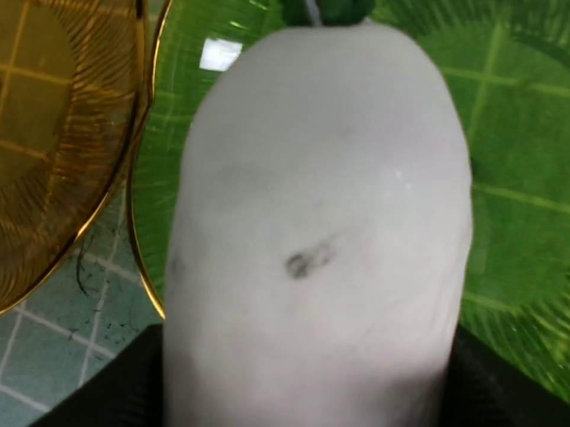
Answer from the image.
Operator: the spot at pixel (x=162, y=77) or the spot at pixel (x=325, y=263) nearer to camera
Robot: The spot at pixel (x=325, y=263).
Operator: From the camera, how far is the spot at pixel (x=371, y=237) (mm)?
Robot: 79 mm.
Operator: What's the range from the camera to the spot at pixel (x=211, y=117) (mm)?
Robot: 89 mm or so.
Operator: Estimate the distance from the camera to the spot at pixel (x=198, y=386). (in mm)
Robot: It's 86 mm away.
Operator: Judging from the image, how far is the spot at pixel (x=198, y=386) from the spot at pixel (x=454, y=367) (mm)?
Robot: They're about 46 mm apart.
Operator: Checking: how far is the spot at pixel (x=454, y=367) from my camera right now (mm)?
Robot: 98 mm or so.
